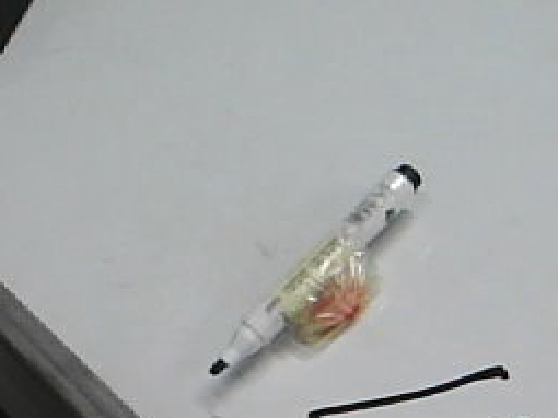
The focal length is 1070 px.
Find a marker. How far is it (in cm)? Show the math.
Position in the image: (333, 265)
Opposite edges: (301, 260), (356, 314)
Size in the image = √((356 - 301)² + (314 - 260)²) = 77 px
Actual size ≈ 3.5 cm
Depth = focal length · actual size / size in the image = 1070 · 3.5 / 77 = 48.6 cm
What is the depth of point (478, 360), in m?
0.443
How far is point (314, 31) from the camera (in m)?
0.594
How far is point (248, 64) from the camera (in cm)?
59.6
